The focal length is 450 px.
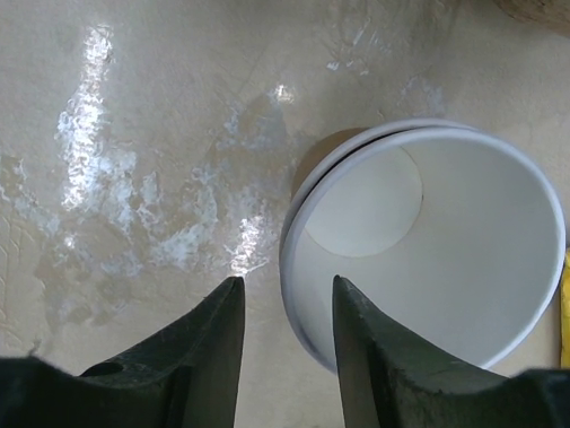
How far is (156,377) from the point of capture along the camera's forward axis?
0.066 meters

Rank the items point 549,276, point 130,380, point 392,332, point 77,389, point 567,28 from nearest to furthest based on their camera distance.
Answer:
point 77,389, point 130,380, point 392,332, point 549,276, point 567,28

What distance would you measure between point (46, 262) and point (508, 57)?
0.259 metres

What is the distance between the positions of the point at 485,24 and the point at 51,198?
23.1 cm

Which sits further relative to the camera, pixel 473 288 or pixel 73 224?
pixel 73 224

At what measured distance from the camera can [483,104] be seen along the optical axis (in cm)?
22.8

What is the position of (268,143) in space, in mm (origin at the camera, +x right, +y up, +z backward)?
(-8, 35, -225)

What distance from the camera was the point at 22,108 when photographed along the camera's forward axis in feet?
0.691

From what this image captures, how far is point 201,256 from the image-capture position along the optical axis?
0.239 m

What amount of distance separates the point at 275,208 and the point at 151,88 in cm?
8.4

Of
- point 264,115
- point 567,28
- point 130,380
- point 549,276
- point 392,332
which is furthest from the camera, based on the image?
point 264,115

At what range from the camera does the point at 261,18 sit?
0.208 meters

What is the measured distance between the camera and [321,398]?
0.272 metres

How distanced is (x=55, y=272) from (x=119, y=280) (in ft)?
0.107

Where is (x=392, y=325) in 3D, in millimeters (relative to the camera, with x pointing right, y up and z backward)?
(24, -25, -98)

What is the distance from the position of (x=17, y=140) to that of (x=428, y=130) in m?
0.192

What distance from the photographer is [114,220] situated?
230mm

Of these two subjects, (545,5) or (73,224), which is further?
(73,224)

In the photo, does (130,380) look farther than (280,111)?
No

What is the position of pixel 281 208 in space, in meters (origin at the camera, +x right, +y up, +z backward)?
(-0.002, 0.003, -0.235)

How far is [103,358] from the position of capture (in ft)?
0.826

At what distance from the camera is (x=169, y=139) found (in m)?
0.220

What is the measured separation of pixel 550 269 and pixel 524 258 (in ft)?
0.033
